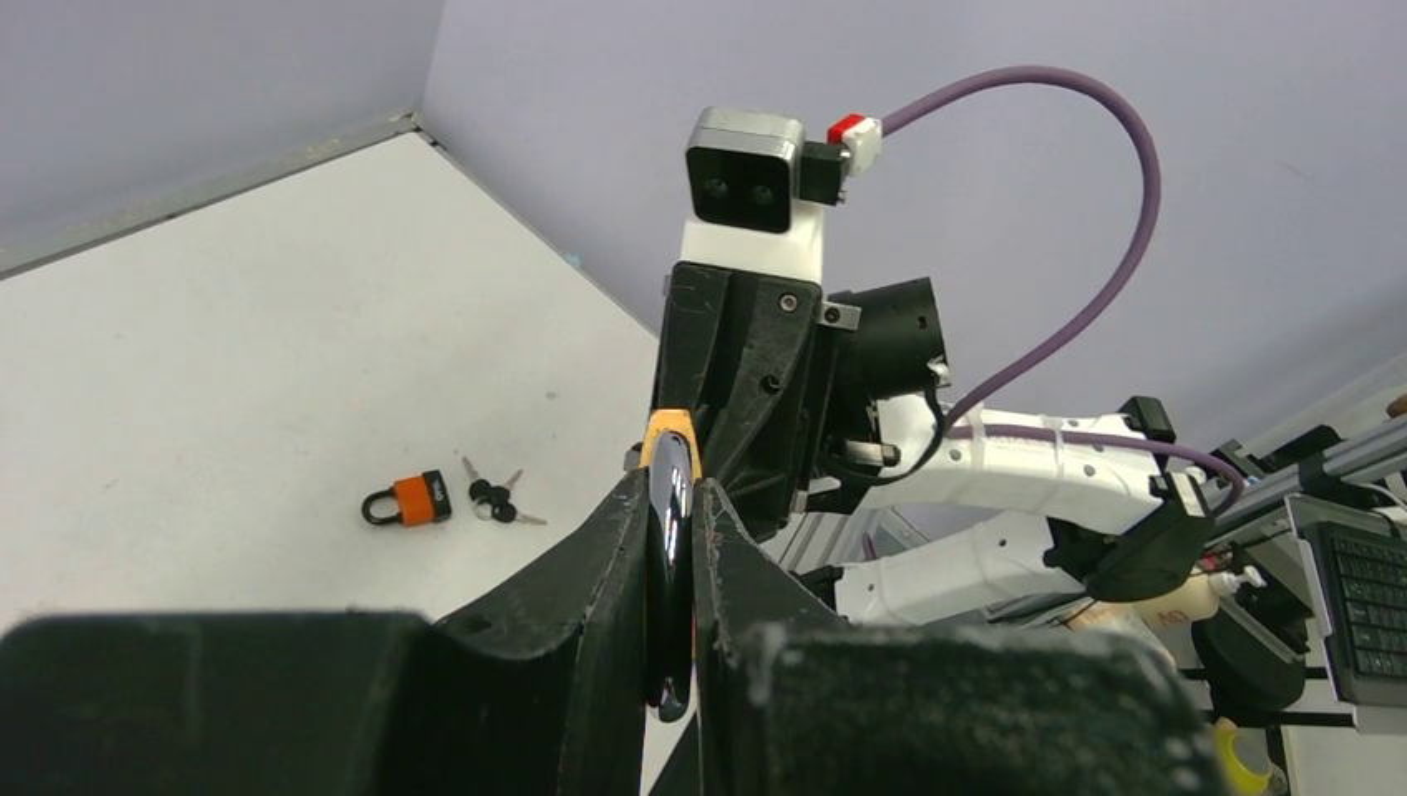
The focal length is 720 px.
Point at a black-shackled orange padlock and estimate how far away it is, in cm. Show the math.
Pixel: (417, 493)
Endpoints: (364, 516), (447, 492)
Size in the image = √((447 - 364)² + (516 - 492)²) = 86 px
Actual size ≈ 7.3 cm
Depth = focal length · actual size / size in the image = 720 · 7.3 / 86 = 61.1 cm
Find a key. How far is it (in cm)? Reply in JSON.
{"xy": [481, 488], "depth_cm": 69.4}
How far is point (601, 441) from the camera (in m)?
0.798
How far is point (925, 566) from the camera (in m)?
0.587
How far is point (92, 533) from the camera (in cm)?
53.1
